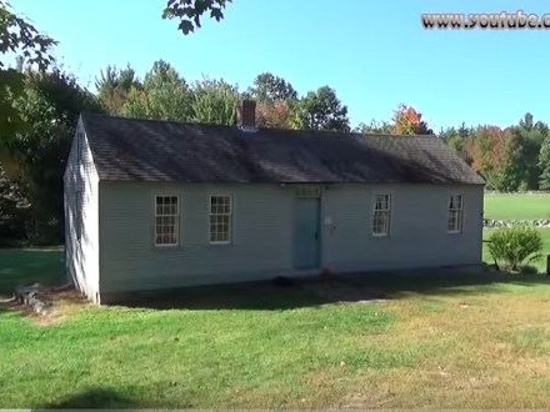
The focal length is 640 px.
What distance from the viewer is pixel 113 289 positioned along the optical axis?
15.5 metres

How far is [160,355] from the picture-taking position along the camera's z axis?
9.98 m

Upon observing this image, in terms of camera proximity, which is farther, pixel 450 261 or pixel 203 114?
pixel 203 114

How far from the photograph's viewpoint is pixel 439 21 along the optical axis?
7674 mm

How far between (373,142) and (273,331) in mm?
11915

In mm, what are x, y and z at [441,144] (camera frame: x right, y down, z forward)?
(6212, -2304, 23514)

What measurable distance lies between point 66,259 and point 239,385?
12166 mm

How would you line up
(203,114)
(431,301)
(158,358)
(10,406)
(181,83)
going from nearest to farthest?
1. (10,406)
2. (158,358)
3. (431,301)
4. (203,114)
5. (181,83)

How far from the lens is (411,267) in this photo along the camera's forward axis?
20.5 metres

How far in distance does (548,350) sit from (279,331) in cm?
454

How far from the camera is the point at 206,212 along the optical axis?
55.4 feet

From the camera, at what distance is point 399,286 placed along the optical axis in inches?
688

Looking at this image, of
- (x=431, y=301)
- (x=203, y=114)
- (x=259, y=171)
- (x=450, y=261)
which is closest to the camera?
(x=431, y=301)

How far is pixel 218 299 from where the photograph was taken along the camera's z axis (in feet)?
51.1

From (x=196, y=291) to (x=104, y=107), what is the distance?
29886mm

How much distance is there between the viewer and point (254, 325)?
482 inches

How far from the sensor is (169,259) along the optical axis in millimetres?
16375

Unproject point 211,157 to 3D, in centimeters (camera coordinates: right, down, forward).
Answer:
(-175, -133, 1777)

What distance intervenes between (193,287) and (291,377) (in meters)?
8.57

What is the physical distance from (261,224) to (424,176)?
6.25 m

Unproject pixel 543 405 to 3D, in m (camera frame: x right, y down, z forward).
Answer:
(3.00, 2.23, 7.02)

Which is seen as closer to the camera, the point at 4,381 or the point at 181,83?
the point at 4,381

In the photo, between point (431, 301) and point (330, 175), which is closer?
point (431, 301)
